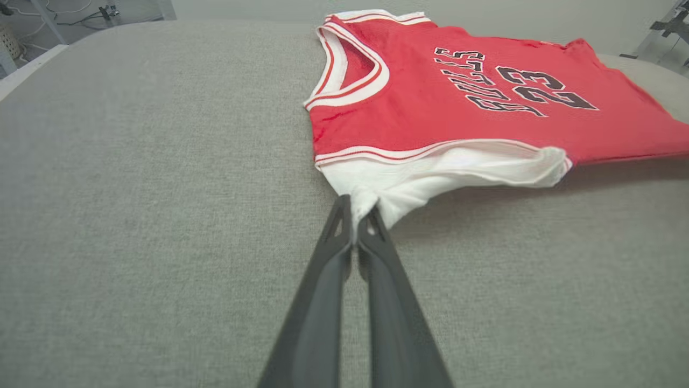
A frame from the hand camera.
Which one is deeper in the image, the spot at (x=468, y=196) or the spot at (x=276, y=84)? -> The spot at (x=276, y=84)
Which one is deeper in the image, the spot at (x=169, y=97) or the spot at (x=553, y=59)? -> The spot at (x=553, y=59)
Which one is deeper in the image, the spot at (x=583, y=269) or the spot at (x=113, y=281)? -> The spot at (x=583, y=269)
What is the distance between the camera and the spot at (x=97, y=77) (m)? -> 0.254 m
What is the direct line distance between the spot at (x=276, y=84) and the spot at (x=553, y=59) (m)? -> 0.385 m
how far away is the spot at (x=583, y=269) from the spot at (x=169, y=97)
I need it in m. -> 0.361 m
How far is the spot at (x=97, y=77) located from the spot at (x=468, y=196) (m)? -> 0.369 m
